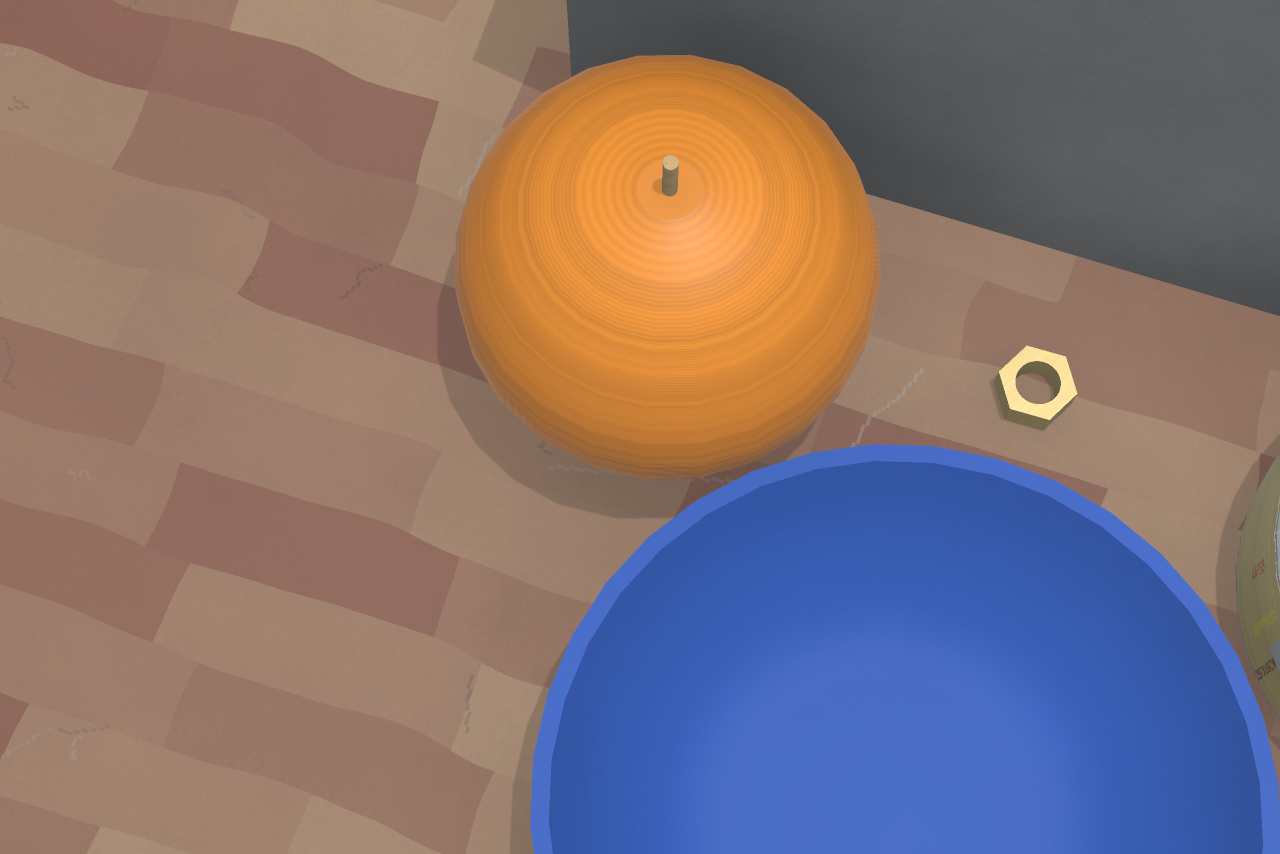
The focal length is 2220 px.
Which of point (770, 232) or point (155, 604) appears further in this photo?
point (155, 604)

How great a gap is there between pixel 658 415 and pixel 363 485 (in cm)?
7.4

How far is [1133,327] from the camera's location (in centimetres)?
41.8

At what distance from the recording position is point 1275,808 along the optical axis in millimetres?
359

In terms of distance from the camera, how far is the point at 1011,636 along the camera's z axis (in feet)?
1.284

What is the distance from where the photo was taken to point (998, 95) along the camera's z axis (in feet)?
1.226

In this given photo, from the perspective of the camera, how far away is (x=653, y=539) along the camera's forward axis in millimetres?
373

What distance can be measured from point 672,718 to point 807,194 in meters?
0.094

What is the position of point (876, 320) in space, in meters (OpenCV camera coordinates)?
(0.045, -0.020, 0.418)

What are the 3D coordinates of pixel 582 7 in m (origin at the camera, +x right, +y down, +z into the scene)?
(-0.010, -0.074, 0.392)

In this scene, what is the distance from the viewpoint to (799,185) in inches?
14.12

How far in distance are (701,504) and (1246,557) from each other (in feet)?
0.324

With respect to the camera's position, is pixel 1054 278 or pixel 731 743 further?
pixel 1054 278

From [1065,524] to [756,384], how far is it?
61mm

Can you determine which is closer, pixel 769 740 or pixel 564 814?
pixel 564 814

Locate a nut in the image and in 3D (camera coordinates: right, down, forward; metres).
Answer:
(1044, 368), at (0.075, -0.011, 0.411)

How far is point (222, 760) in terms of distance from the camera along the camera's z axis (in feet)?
1.289

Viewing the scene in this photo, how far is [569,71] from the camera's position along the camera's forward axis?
43.4 cm
